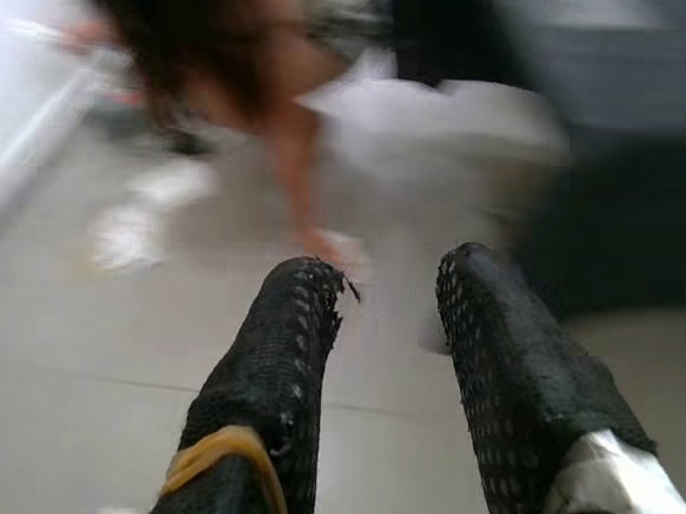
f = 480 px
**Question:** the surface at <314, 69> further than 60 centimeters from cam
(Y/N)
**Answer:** Y.

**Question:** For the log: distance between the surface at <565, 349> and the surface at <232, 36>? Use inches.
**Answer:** Around 39.0 inches.

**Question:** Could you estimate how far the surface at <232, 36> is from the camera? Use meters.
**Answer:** Around 0.917 meters.

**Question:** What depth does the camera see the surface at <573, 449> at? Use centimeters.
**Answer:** Around 6.5 centimeters.

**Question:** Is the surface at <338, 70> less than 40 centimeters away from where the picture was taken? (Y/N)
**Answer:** N.

